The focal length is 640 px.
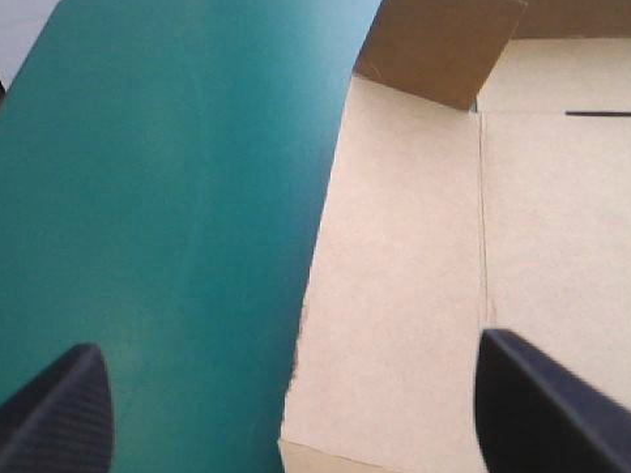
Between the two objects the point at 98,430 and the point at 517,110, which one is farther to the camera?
the point at 517,110

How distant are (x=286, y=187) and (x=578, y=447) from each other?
0.346m

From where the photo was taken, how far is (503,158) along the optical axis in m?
0.419

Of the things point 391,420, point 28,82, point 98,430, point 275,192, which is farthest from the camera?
point 28,82

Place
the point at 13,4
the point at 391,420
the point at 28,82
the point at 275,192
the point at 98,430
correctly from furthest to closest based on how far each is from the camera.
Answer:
the point at 13,4, the point at 28,82, the point at 275,192, the point at 391,420, the point at 98,430

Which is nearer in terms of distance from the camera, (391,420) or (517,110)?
(391,420)

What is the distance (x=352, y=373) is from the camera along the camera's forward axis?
31.4cm

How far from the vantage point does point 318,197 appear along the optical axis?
1.352 ft

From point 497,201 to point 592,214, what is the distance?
0.170 feet

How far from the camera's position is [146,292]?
37.4 centimetres

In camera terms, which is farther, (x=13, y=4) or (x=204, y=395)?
(x=13, y=4)

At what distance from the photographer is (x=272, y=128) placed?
1.526 feet

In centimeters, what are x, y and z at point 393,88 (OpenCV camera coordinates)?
(5.7, -10.9, 47.2)

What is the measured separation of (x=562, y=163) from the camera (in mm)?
411

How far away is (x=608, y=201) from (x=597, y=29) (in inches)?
7.19

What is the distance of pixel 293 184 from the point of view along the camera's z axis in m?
0.423

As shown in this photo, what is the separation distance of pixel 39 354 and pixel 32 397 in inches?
11.15

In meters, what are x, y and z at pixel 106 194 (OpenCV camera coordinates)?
(-0.143, -0.029, 0.436)

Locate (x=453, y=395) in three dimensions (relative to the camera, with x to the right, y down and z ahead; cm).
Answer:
(6.5, 7.5, 31.3)

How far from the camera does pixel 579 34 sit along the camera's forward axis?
504 mm

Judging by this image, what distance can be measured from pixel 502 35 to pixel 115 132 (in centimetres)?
28.4

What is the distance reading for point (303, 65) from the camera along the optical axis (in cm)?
51.6

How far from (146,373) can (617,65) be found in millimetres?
385
